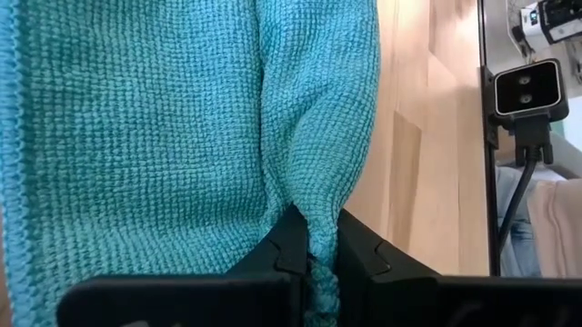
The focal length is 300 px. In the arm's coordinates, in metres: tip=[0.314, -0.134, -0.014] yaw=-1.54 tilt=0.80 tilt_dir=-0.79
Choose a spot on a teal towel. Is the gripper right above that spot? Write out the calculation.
Teal towel: pixel (320, 238)
Spot straight below the gripper: (289, 217)
Offset right in the image ≈ -0.017 m, after correcting for the viewing angle (in raw pixels, the point is right of the landing spot)
Offset up in the image ≈ -0.005 m
Image right, in the arm's axes = (cos(yaw), sin(yaw)) = (cos(-1.54), sin(-1.54)) = (0.031, -1.000)
Image up, in the arm's axes = (-sin(yaw), cos(yaw)) = (1.000, 0.031)
Move = offset right × image right + offset up × image up = -0.017 × (0.031, -1.000) + (-0.005) × (1.000, 0.031) = (-0.006, 0.017) m
Target = tip + move = (0.314, -0.134) + (-0.006, 0.017) = (0.308, -0.117) m
Distance to move = √((-0.006)² + 0.017²) = 0.018 m
Lined up (within 0.02 m)? 0.018 < 0.02, so yes
